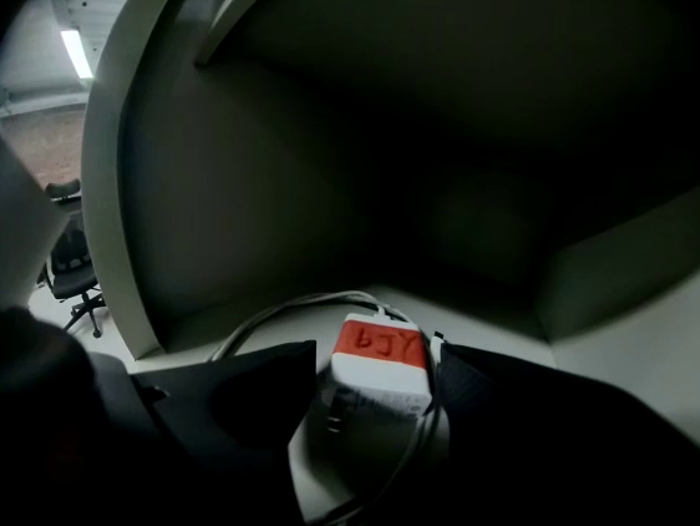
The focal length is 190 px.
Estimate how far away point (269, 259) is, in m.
0.174
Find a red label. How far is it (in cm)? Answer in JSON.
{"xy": [369, 340], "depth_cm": 7.9}
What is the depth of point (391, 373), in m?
0.065
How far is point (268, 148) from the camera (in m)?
0.137
